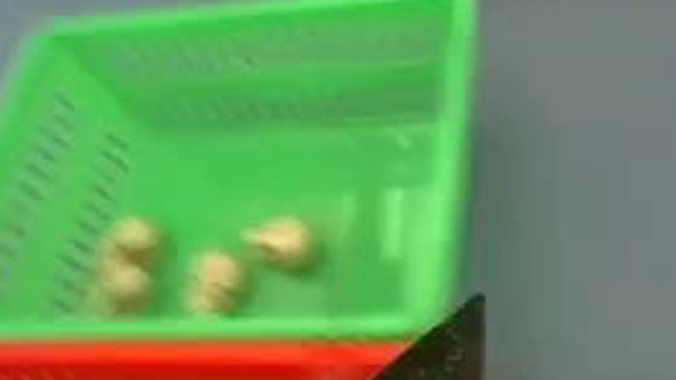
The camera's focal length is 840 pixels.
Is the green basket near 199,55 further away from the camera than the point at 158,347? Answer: yes
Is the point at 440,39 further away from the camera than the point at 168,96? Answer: no
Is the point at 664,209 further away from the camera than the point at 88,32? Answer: no
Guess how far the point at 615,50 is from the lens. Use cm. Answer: 28.7
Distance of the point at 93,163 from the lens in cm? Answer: 31.0
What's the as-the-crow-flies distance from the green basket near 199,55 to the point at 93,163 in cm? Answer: 5.4
